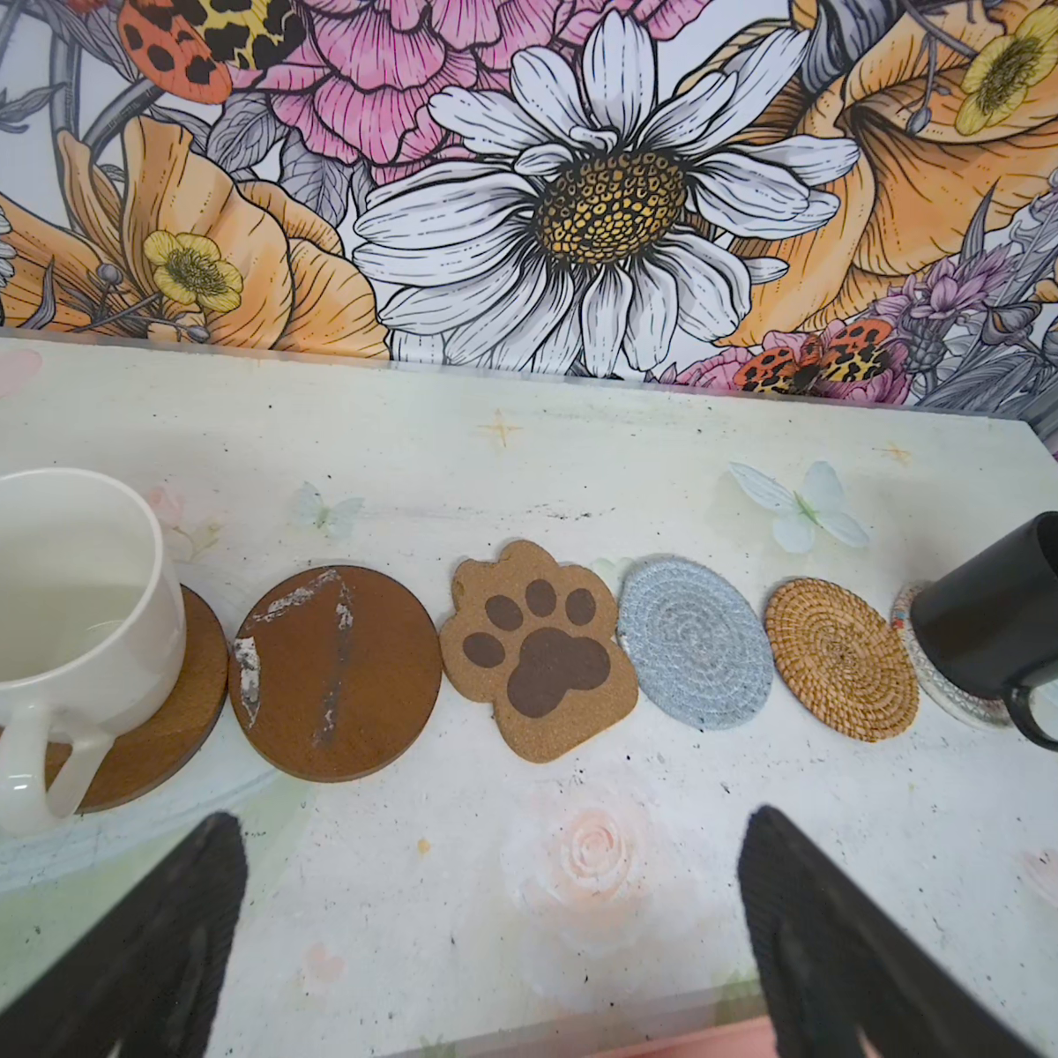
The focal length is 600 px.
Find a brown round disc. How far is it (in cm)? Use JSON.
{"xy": [338, 648], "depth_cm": 32.0}
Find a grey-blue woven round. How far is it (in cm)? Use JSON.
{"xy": [690, 633], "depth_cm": 38.1}
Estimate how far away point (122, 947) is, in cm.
6.9
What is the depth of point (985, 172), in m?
0.427
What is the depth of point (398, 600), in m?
0.343
